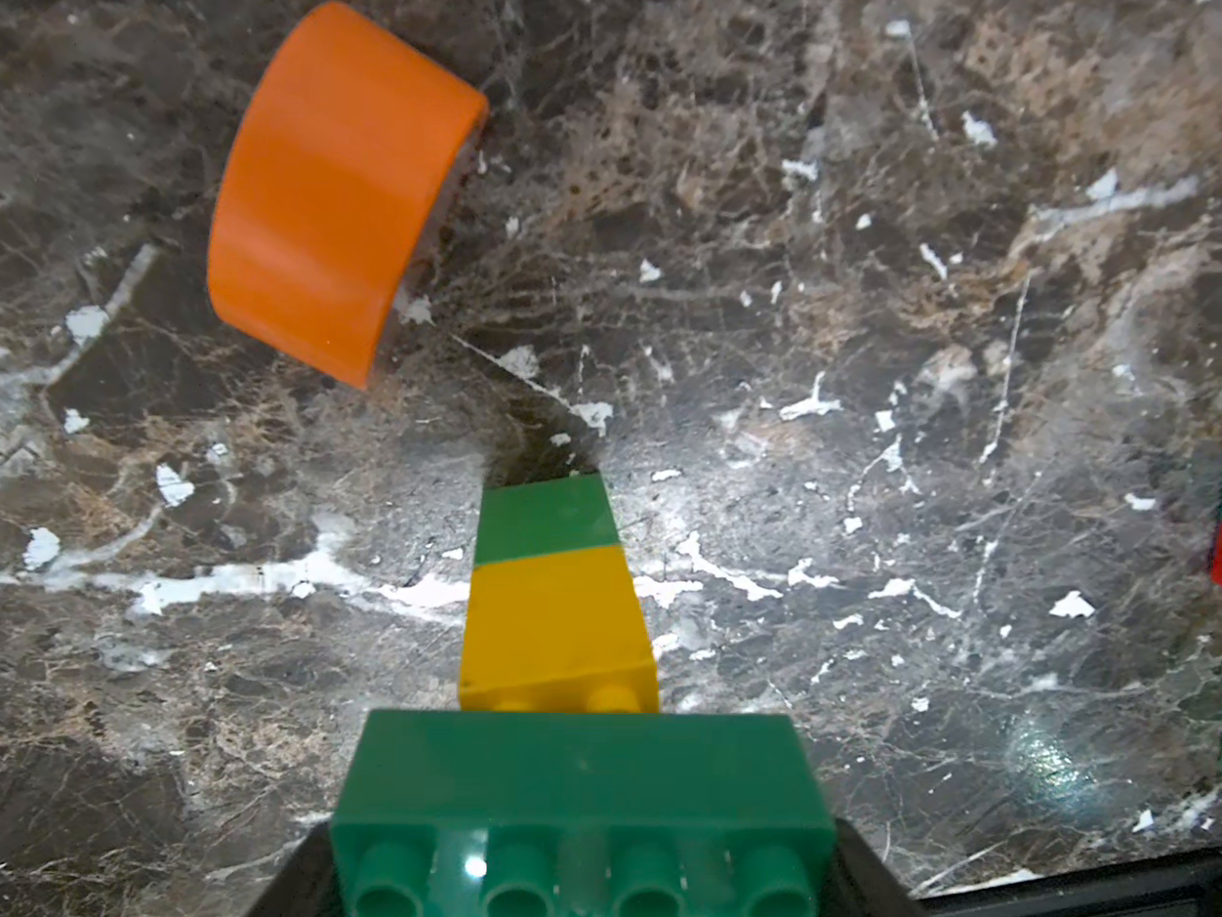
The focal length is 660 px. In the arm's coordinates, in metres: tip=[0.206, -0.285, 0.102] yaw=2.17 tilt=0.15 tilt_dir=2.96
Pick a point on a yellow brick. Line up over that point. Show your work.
Yellow brick: at (557, 646)
Going straight down, the gripper lands at: (573, 859)
Error right in the image ≈ 0.000 m
Error up in the image ≈ 0.018 m
Image right, in the arm's axes = (cos(yaw), sin(yaw)) = (cos(2.17), sin(2.17)) = (-0.564, 0.826)
Image up, in the arm's axes = (-sin(yaw), cos(yaw)) = (-0.826, -0.564)
Move = error right * image right + error up * image up = 0.000 * (-0.564, 0.826) + 0.018 * (-0.826, -0.564) = (-0.015, -0.010) m
New position = tip + move = (0.206, -0.285) + (-0.015, -0.010) = (0.191, -0.295) m
Distance to move = sqrt((-0.015)^2 + (-0.010)^2) = 0.018 m
Lined up before moving (within 0.02 m)? 0.018 < 0.02, so yes
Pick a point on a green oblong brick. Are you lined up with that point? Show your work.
Green oblong brick: at (551, 517)
Going straight down, the gripper lands at: (573, 859)
Error right in the image ≈ 0.002 m
Error up in the image ≈ 0.021 m
Image right, in the arm's axes = (cos(yaw), sin(yaw)) = (cos(2.17), sin(2.17)) = (-0.564, 0.826)
Image up, in the arm's axes = (-sin(yaw), cos(yaw)) = (-0.826, -0.564)
Move = error right * image right + error up * image up = 0.002 * (-0.564, 0.826) + 0.021 * (-0.826, -0.564) = (-0.018, -0.010) m
New position = tip + move = (0.206, -0.285) + (-0.018, -0.010) = (0.188, -0.295) m
Distance to move = sqrt((-0.018)^2 + (-0.010)^2) = 0.021 m
Lined up (within 0.02 m)? 0.021 >= 0.02, so no
